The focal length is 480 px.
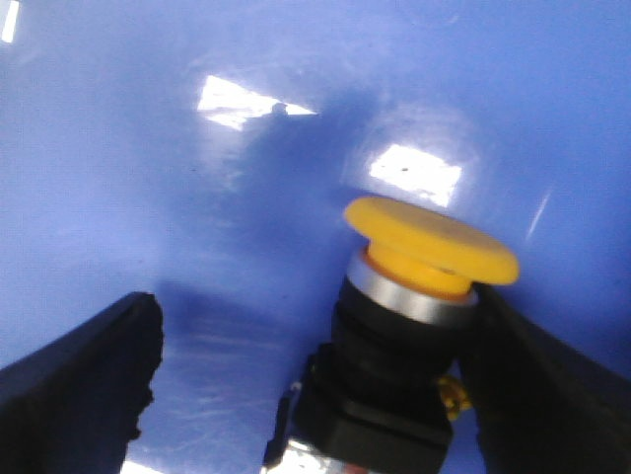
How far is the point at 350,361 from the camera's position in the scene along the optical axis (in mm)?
102

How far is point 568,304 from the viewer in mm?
127

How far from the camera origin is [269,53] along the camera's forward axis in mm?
119

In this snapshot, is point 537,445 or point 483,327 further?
point 483,327

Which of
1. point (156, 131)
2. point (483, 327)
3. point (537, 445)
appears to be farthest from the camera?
point (156, 131)

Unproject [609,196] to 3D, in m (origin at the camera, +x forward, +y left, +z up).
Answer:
(0.124, -0.075, 0.005)

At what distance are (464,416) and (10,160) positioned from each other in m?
0.14

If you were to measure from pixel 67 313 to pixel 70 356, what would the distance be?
0.06m

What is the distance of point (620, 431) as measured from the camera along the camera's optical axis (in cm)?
6.3

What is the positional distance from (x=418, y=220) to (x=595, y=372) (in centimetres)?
4.2

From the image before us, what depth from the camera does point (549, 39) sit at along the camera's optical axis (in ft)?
0.39

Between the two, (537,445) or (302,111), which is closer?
(537,445)

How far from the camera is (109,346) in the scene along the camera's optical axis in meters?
0.09

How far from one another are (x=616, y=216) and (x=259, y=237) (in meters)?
0.09

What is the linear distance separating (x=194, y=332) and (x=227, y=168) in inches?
1.84

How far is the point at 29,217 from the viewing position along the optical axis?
0.13 m

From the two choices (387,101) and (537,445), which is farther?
(387,101)

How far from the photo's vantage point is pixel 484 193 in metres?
0.12

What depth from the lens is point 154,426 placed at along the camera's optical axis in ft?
0.46

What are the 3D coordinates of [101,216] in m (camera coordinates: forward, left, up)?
(0.129, 0.057, 0.000)

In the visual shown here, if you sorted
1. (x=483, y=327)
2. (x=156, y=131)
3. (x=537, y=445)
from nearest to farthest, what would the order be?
(x=537, y=445) < (x=483, y=327) < (x=156, y=131)

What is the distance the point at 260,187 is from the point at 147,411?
0.07 metres

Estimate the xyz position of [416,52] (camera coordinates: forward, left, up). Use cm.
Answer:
(11.7, -2.4, 3.9)
